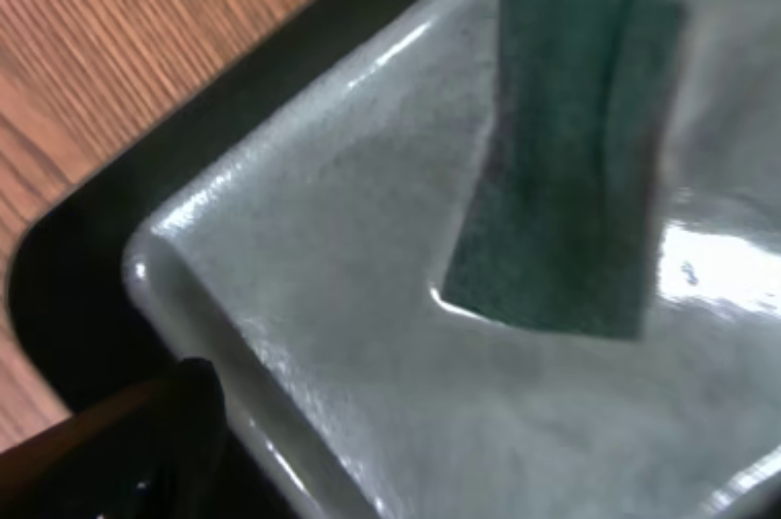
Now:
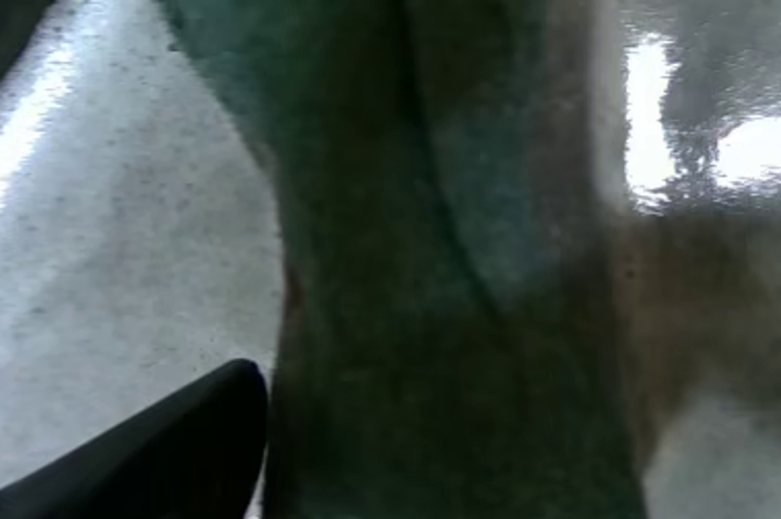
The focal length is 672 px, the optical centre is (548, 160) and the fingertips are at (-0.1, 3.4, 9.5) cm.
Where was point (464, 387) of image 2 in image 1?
[579, 221]
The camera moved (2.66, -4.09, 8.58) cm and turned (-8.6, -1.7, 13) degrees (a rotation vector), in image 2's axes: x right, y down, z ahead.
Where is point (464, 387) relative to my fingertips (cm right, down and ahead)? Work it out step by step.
In image 1: (579, 221)
Lens distortion: small
Without the rotation = (579, 221) rotated by (8.6, 1.7, -13) degrees = (600, 110)
Disparity in y = 110 - 387 = -277 px
Pixels from centre = 110 - 160 = -50 px
Depth = (focal length * move down - pixels from centre * move ahead) / disparity = (672 * (-4.09) - (-50) * 8.58) / (-277) = (-2748.48 - (-429)) / (-277) = -2319.48 / (-277) = 8.4 cm
Right of the camera = (x - centre x) * depth / focal length = (464 - 548) * 8.4 / 672 = -1.1 cm
Down from the camera = (y - centre y) * depth / focal length = (387 - 160) * 8.4 / 672 = 2.8 cm
Offset = (right, down, depth) - fingertips = (-1.1, 2.8, 8.4) - (-0.1, 3.4, 9.5) = (-1.0, -0.6, -1.1) cm
Between the fingers? yes
